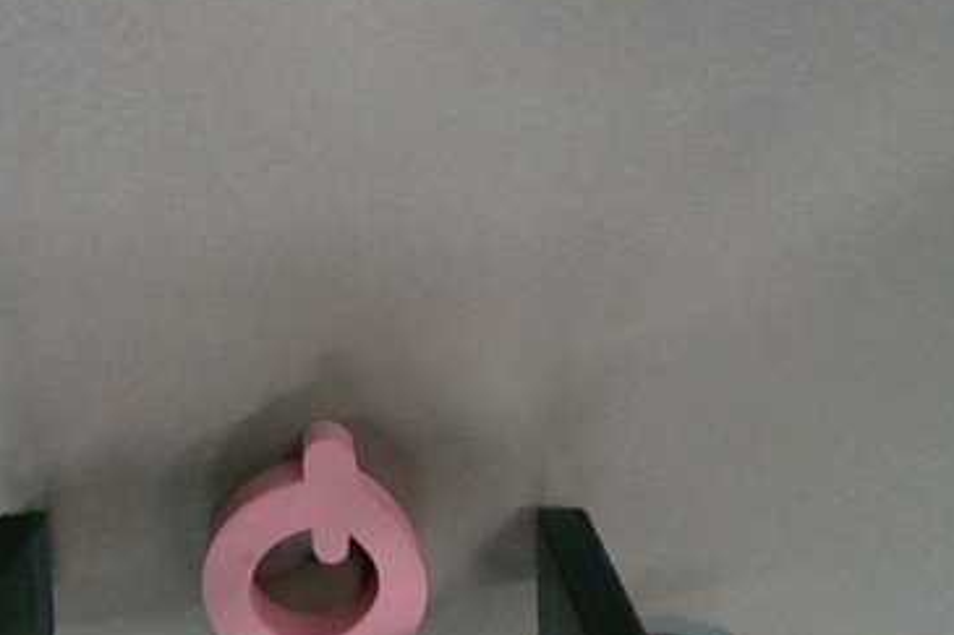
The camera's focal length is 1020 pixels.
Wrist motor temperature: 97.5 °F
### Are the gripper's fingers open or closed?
Open

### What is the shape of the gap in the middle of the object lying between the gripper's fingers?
Roundish, with a notch poking in

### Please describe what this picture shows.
A pink, ring-shaped piece resembling a letter Q sits on a plain grey surface between the two dark fingers of a gripper.

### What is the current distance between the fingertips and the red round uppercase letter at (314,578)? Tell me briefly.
Looks like 0.8 cm.

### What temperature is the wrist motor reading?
97.5 °F

